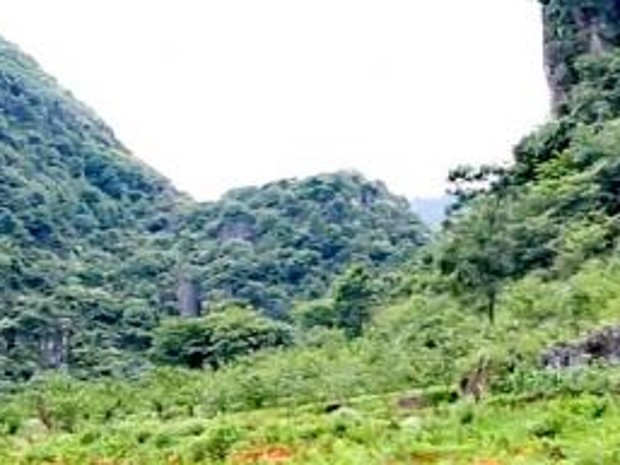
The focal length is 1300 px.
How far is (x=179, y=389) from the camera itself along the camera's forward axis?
53450mm

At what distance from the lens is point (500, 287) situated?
64.9 meters

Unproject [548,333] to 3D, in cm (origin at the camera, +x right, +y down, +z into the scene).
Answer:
(865, 367, 4644)

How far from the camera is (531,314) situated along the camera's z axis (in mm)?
54773

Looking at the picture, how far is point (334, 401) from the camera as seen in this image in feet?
143

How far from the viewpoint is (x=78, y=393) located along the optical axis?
55.2 meters

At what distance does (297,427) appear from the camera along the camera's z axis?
31.5m

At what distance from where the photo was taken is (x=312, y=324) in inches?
3141

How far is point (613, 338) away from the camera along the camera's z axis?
40206 mm

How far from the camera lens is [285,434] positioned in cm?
2921

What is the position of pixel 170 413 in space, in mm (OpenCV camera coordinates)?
(-5060, 6596, 47111)

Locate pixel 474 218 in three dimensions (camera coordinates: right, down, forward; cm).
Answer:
(927, -77, 7310)
